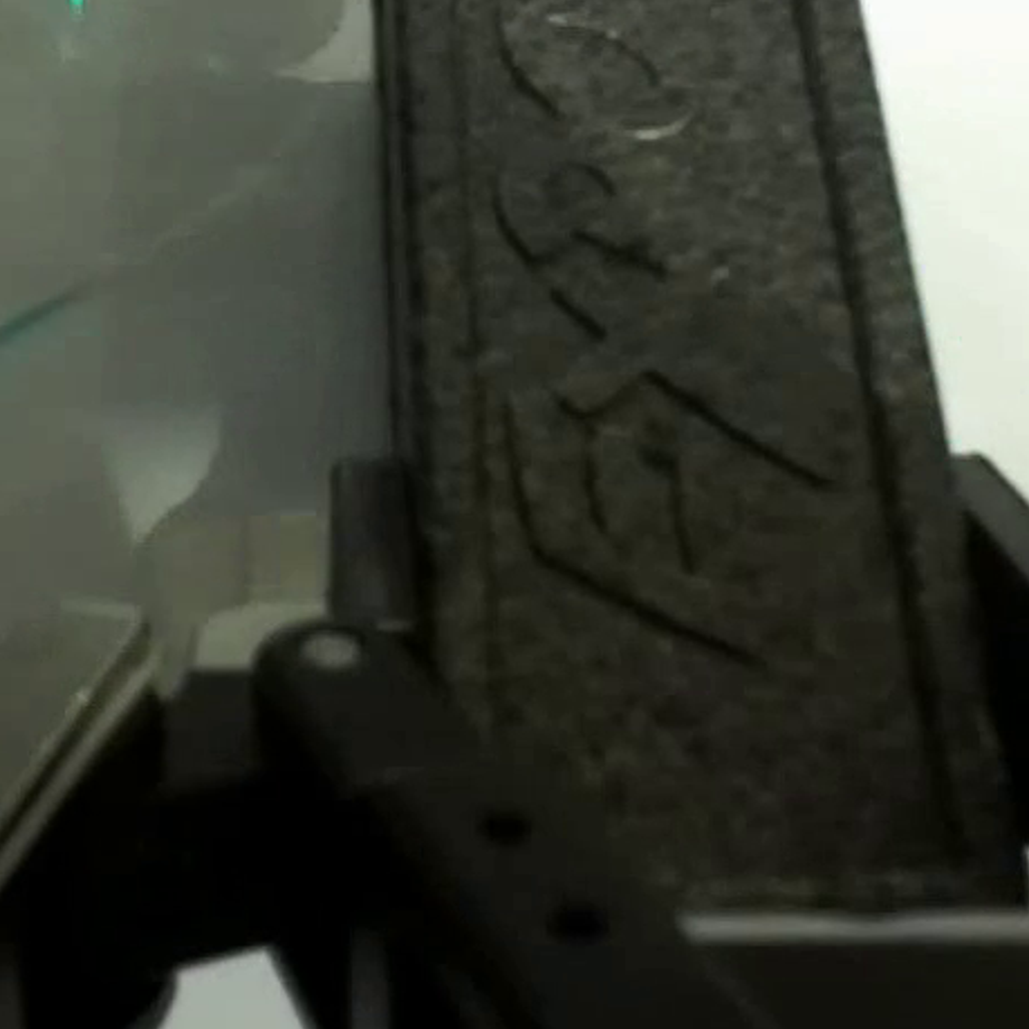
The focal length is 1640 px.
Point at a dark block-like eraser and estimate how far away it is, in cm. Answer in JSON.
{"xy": [671, 431], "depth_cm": 14.9}
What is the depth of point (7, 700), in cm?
11.4
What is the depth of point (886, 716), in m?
0.138
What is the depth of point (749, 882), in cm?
13.1
